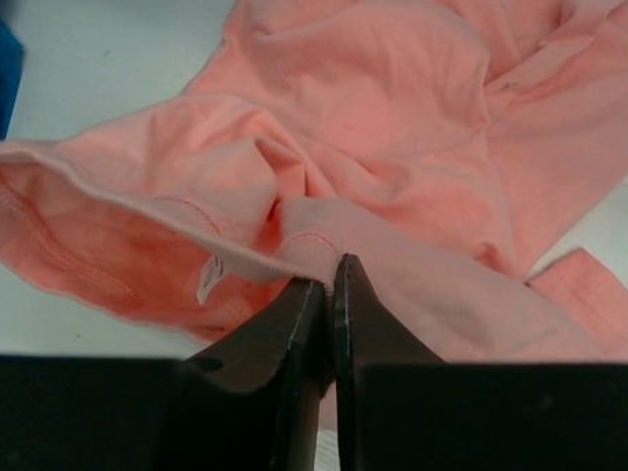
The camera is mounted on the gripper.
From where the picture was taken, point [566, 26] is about 0.303 m away.
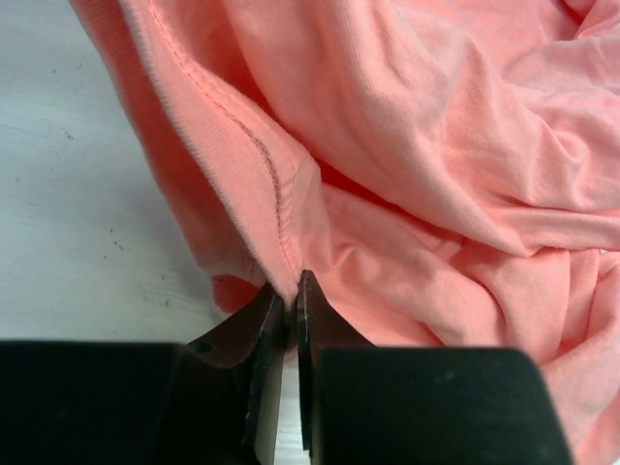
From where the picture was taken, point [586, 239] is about 0.156 m away.
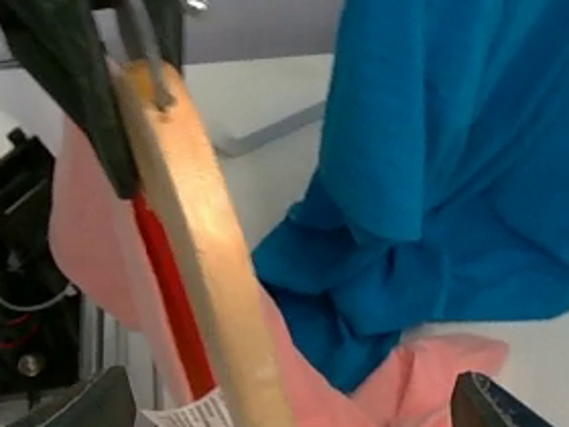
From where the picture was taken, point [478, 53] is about 0.480 m away.
